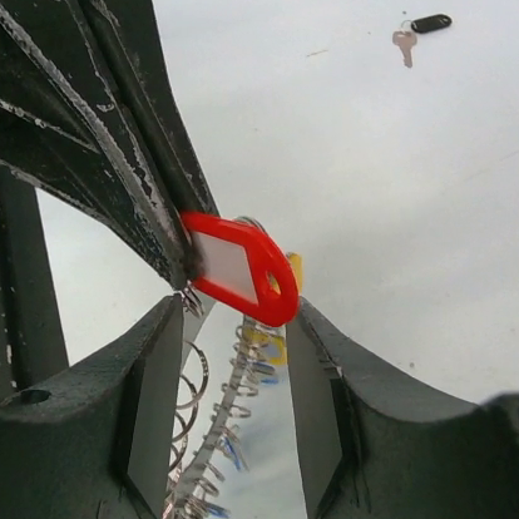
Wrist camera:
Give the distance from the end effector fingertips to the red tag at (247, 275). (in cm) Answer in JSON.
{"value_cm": 4.7}
